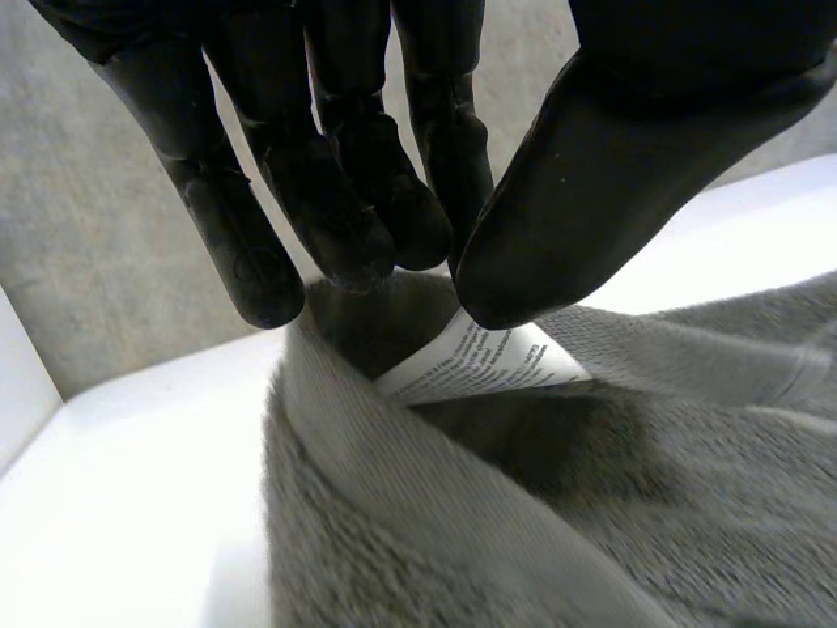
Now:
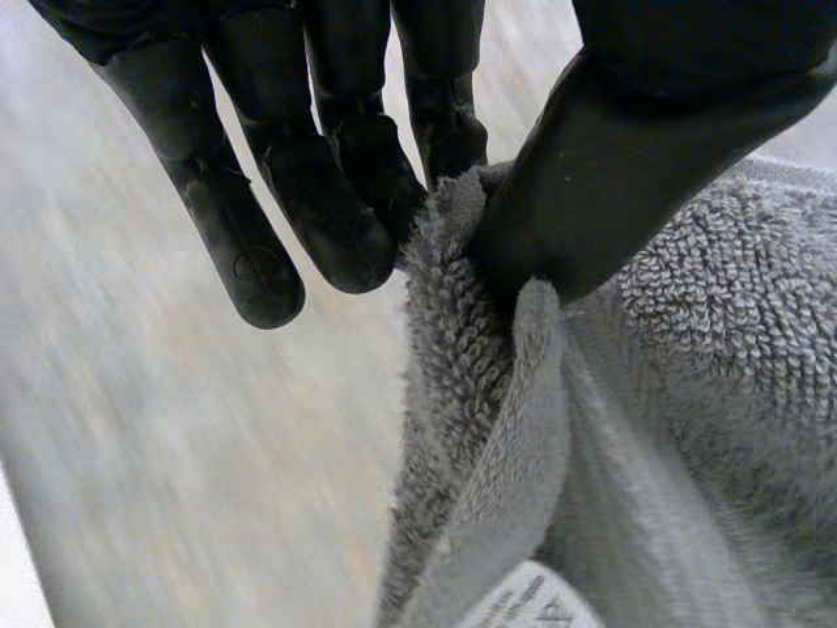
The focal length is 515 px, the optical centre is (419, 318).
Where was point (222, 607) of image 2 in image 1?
[107, 223]
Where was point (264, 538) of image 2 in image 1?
[141, 173]
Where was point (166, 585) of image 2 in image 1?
[55, 198]
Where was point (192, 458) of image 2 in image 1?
[70, 93]
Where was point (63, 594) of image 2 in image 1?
out of view
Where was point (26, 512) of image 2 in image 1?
out of view
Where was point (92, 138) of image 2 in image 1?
out of view
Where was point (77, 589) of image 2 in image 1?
out of view
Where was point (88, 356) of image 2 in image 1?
out of view
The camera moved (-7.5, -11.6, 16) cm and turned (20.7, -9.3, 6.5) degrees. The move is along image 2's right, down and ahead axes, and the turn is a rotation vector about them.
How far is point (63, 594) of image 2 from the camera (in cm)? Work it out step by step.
In image 1: out of view, so can't triangulate
Depth by eye: about 44.0 cm
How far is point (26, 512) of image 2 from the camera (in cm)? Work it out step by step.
In image 1: out of view, so can't triangulate
Depth by eye: about 44.6 cm
